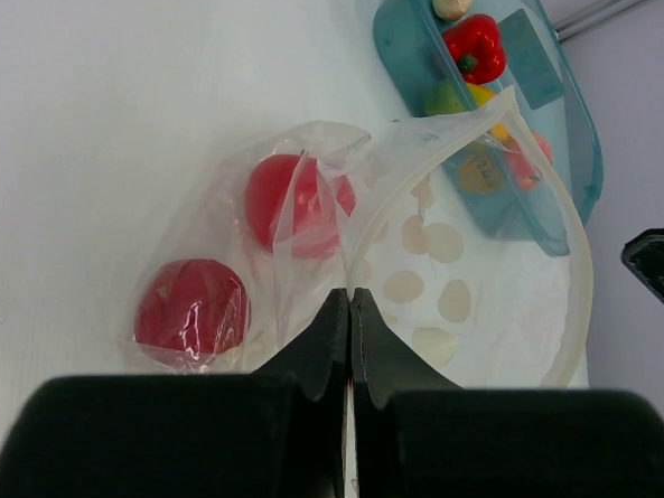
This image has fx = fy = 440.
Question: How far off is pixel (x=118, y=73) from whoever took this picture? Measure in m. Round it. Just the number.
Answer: 0.29

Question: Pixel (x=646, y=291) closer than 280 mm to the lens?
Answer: no

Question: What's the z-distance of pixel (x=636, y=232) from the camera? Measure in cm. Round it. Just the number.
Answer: 64

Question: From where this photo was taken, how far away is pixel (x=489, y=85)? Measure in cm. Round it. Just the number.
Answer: 57

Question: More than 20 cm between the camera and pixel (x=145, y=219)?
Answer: yes

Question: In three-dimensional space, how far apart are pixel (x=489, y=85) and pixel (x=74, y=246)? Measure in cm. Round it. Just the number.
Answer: 52

